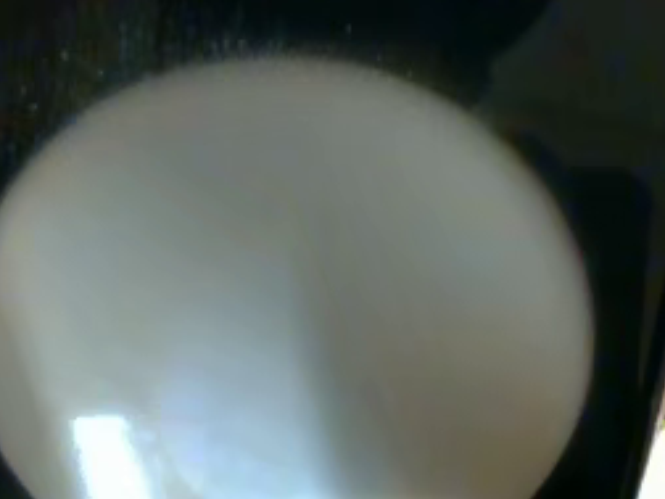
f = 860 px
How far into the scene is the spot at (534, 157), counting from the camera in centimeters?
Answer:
7.0
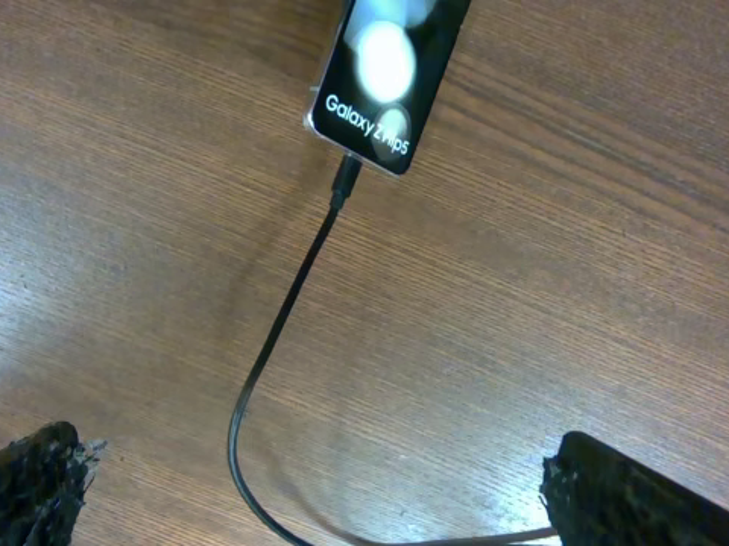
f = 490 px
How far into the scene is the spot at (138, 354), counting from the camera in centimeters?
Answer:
26.7
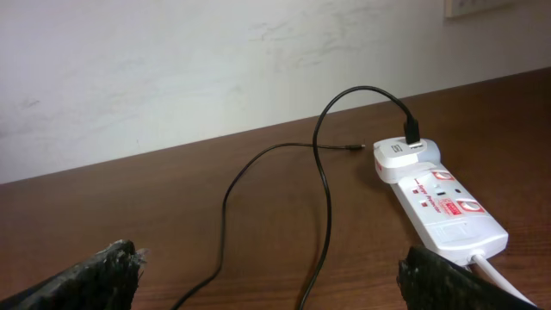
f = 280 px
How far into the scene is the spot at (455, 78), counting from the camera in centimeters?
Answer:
58.4
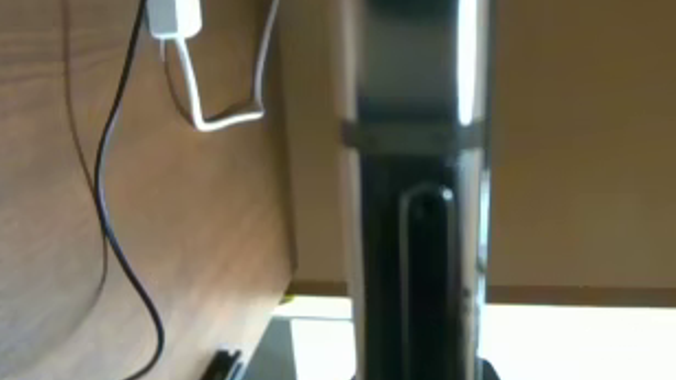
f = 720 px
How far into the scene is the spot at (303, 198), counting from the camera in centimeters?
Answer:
107.3
